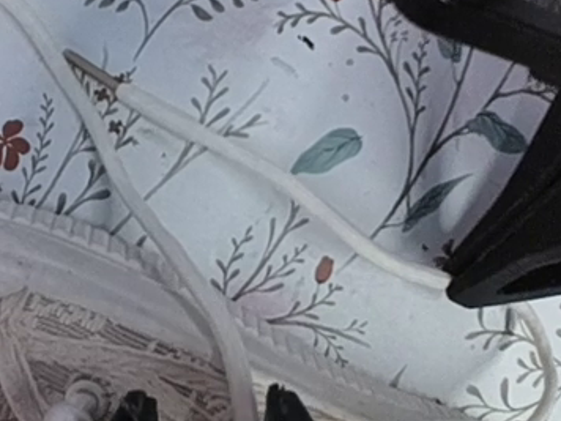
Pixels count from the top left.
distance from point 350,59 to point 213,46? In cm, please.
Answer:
About 4.3cm apart.
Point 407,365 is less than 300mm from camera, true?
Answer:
Yes
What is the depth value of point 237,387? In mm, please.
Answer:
Roughly 106mm from the viewpoint.
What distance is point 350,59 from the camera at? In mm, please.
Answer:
Roughly 163mm.
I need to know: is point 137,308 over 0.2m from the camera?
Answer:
No
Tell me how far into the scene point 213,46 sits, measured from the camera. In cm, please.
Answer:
Around 15.1cm.
